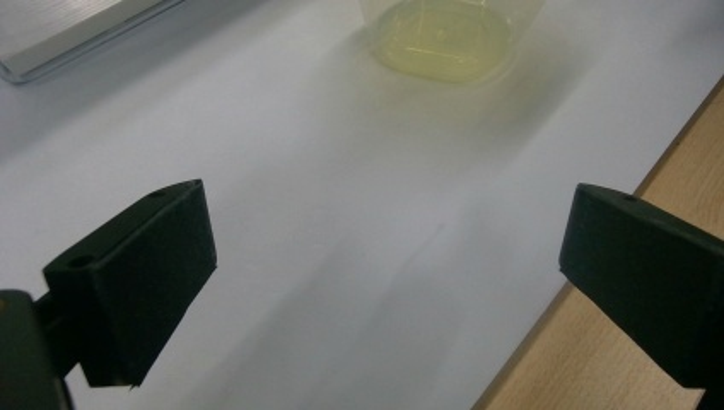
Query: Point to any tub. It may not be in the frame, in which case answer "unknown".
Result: (448, 41)
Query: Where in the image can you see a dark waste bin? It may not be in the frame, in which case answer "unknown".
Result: unknown
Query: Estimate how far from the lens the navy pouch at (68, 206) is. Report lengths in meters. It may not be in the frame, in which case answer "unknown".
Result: unknown
